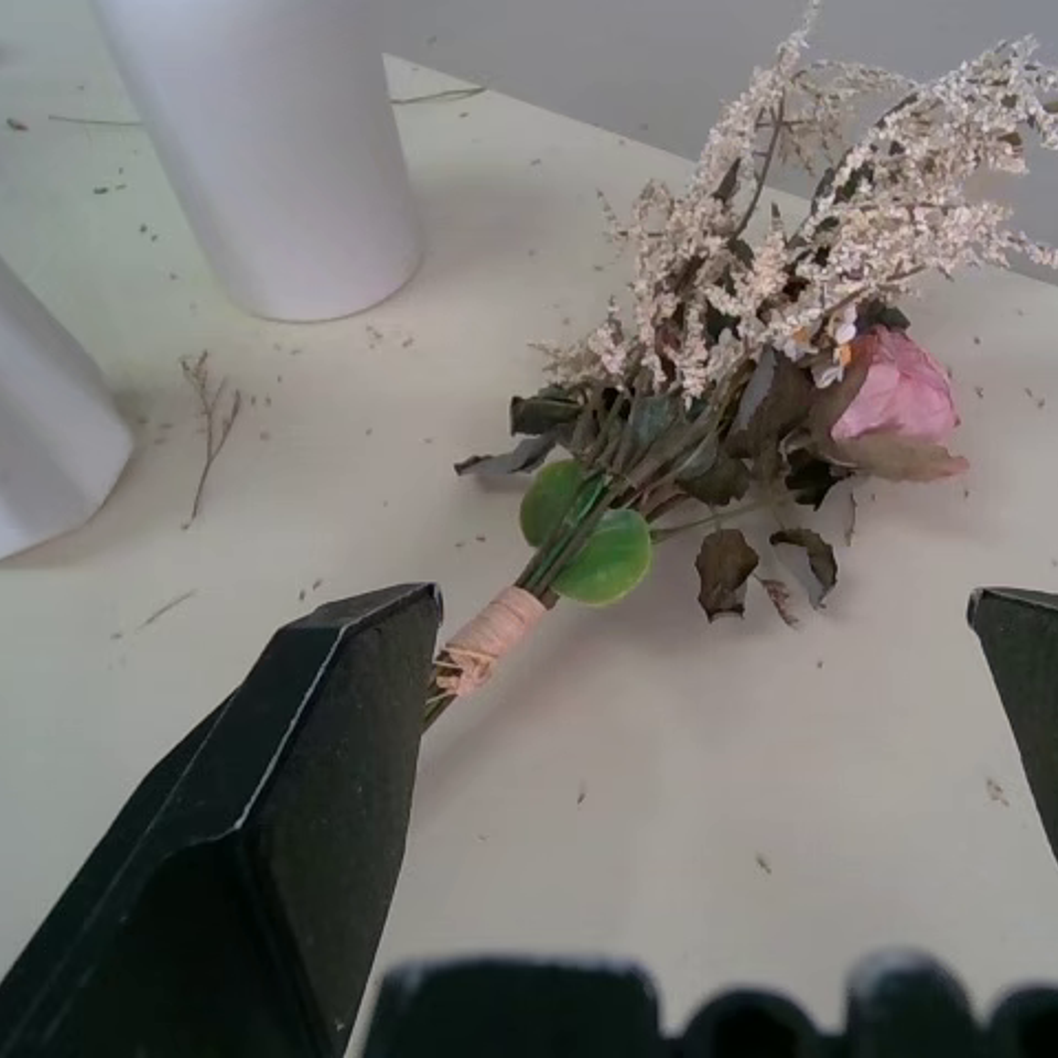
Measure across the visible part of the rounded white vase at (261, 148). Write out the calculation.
Real size: about 7.4 cm
Edges: (166, 170), (394, 119)
Apparent size = sqrt((394 - 166)^2 + (170 - 119)^2) = 234 px
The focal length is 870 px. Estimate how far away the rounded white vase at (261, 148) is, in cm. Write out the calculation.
Depth = focal length * real size / apparent size = 870 * 7.4 / 234 = 27.5 cm
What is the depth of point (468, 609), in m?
0.23
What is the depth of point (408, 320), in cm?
31.5
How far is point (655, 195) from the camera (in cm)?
25.0
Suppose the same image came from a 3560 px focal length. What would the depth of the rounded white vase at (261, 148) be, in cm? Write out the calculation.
Depth = focal length * real size / apparent size = 3560 * 7.4 / 234 = 112.6 cm
